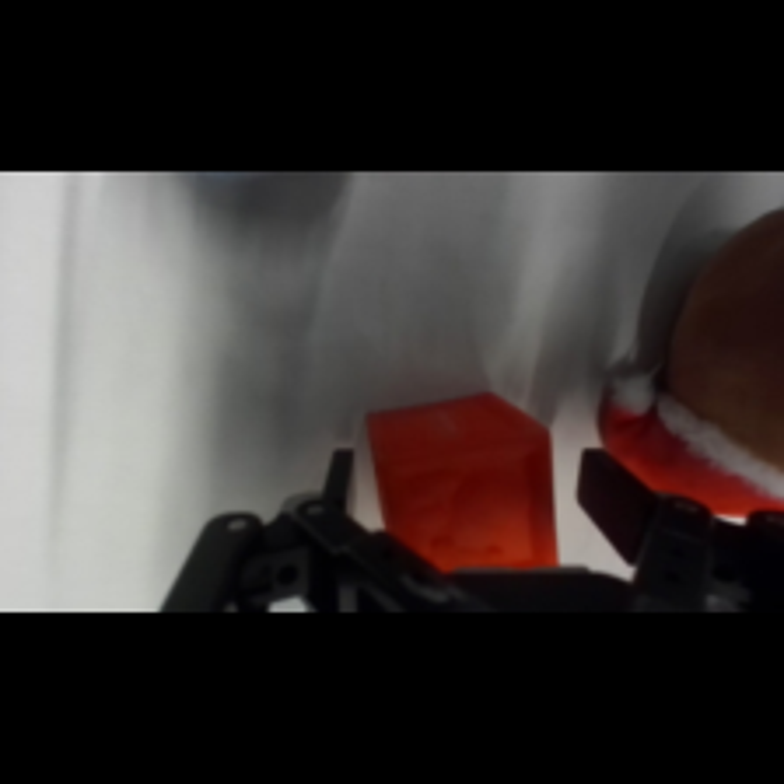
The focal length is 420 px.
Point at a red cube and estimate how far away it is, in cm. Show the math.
Location: (460, 460)
Edges: (378, 487), (549, 479)
Apparent size = sqrt((549 - 378)**2 + (487 - 479)**2) = 171 px
Physical size ~ 5.5 cm
Depth = focal length * physical size / apparent size = 420 * 5.5 / 171 = 13.5 cm
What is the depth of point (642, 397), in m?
0.169
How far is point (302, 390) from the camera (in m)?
0.167
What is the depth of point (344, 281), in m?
0.159
